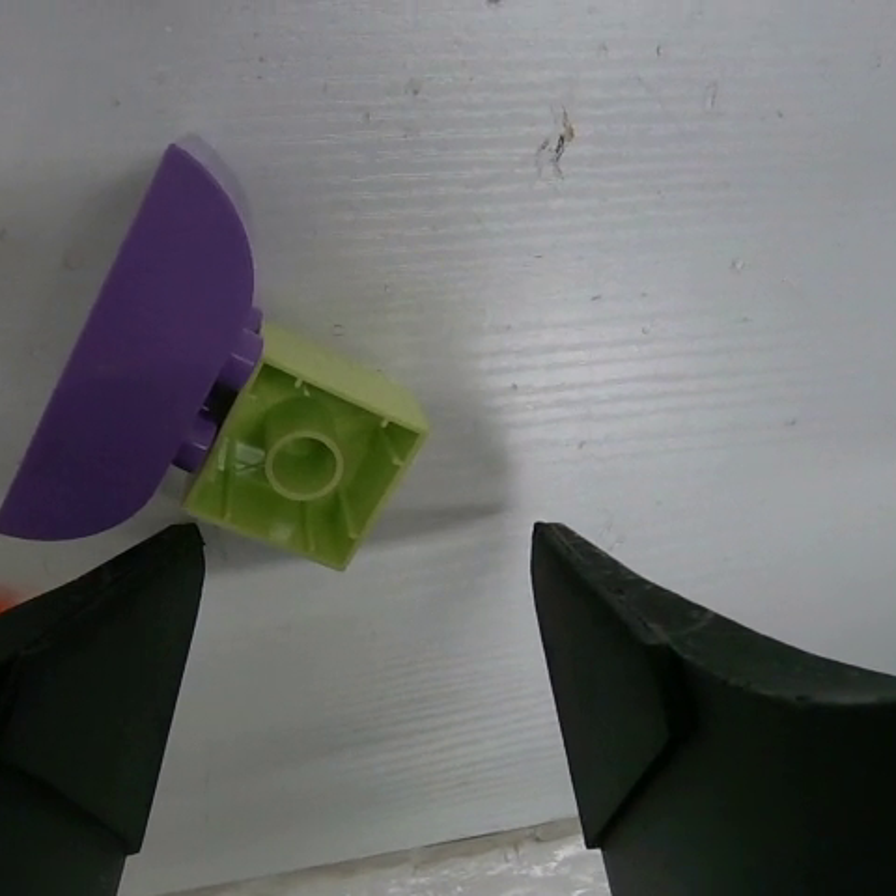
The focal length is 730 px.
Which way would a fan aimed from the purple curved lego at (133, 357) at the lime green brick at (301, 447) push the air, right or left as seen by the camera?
right
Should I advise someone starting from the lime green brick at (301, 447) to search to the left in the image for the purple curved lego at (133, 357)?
yes
